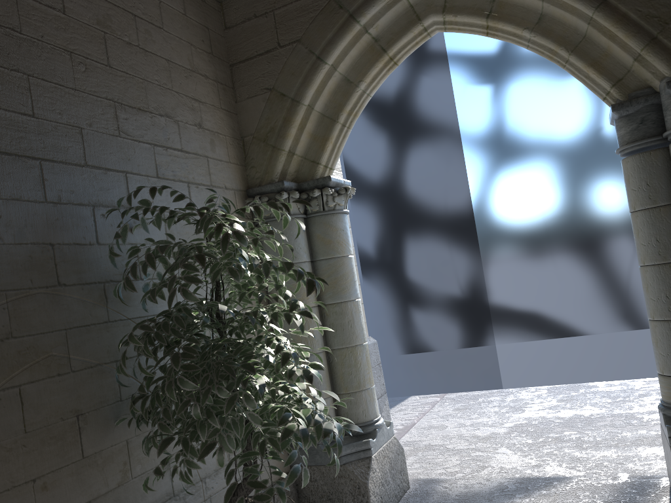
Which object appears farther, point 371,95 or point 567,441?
point 567,441

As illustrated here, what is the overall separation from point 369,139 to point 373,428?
8.34 ft

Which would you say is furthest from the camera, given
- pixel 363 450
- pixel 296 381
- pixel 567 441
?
pixel 567 441

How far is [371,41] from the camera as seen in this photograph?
9.20 ft

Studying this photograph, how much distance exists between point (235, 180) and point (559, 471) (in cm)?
230

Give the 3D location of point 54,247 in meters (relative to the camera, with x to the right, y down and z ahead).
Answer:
(-0.89, -0.10, 1.83)

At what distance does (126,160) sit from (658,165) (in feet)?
6.86

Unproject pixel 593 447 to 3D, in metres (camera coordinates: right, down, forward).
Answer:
(1.53, 1.00, 3.44)

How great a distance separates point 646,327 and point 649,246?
5.88ft

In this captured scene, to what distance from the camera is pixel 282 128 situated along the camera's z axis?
287cm

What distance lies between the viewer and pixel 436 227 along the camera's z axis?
4471 mm

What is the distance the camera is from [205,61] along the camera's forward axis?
2775 millimetres

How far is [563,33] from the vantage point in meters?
2.48

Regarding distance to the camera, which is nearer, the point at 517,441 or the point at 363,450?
the point at 363,450

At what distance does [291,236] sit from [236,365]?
133cm

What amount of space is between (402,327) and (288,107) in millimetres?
2280

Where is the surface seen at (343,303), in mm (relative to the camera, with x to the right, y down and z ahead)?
(38, 127, 2954)

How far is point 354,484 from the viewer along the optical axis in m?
2.76

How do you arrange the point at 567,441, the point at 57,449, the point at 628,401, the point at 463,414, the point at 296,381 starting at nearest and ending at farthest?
1. the point at 57,449
2. the point at 296,381
3. the point at 567,441
4. the point at 628,401
5. the point at 463,414

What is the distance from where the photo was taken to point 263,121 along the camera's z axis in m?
2.91

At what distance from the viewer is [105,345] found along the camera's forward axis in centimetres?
196

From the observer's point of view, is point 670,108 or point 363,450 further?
point 363,450

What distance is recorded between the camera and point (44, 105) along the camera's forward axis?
1.88 m
